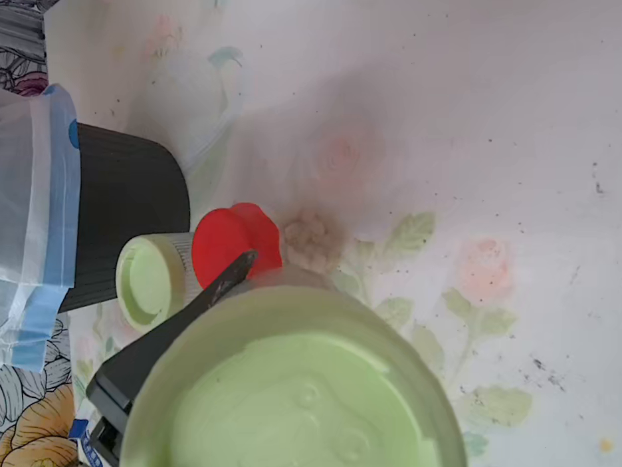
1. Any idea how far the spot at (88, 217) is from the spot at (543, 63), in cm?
38.5
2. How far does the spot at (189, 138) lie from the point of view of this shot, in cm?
52.4
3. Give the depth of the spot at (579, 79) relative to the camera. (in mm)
319
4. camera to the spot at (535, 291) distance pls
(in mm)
337
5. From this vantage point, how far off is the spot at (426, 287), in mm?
379
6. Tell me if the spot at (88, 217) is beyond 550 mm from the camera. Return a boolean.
False
